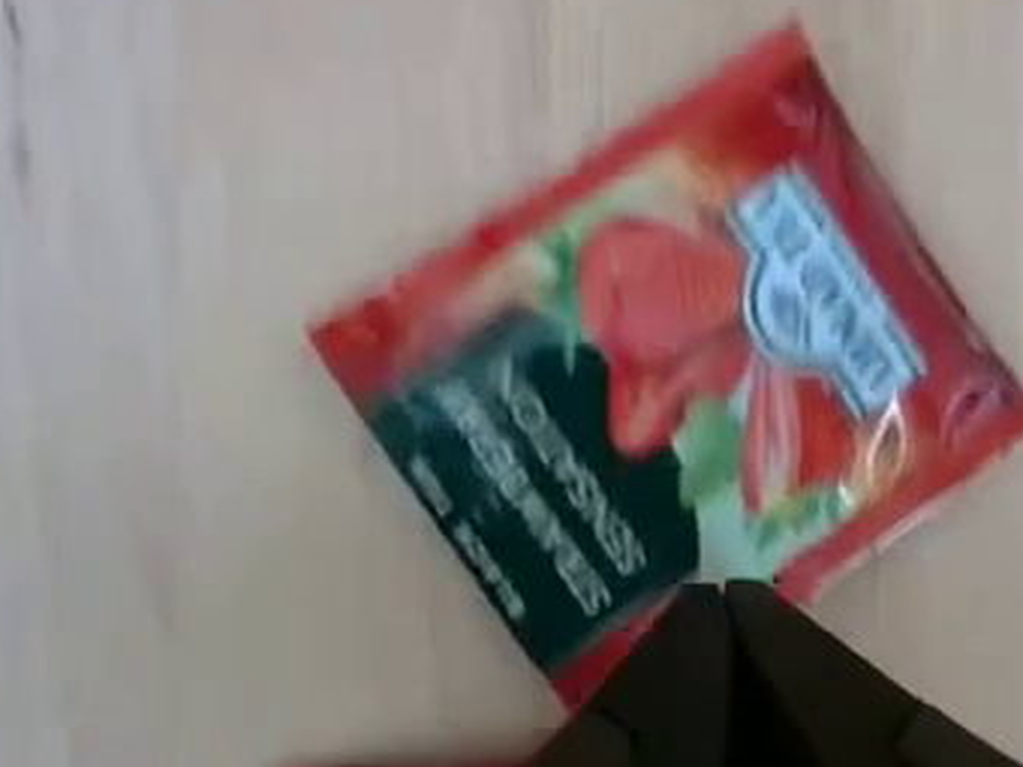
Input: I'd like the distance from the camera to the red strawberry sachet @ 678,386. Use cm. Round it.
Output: The camera sees the red strawberry sachet @ 678,386 at a depth of 13 cm.
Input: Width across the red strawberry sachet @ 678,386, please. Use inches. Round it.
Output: The red strawberry sachet @ 678,386 has a width of 3 in.
